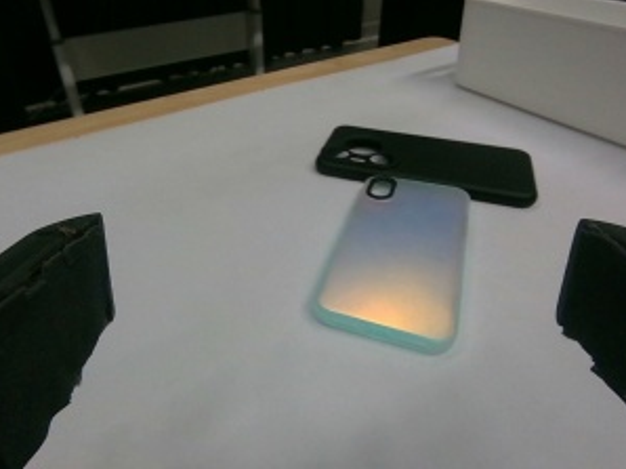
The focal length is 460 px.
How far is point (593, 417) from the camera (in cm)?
19.7
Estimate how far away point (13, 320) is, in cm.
6.1
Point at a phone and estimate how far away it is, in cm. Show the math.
Location: (389, 289)
Edge pixels: (336, 241), (461, 276)
Span in pixels = √((461 - 336)² + (276 - 241)²) = 130 px
Physical span ≈ 7.6 cm
Depth = focal length · physical span / span in pixels = 460 · 7.6 / 130 = 26.9 cm
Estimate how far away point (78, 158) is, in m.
0.38
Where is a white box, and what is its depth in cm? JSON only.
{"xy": [614, 66], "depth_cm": 37.4}
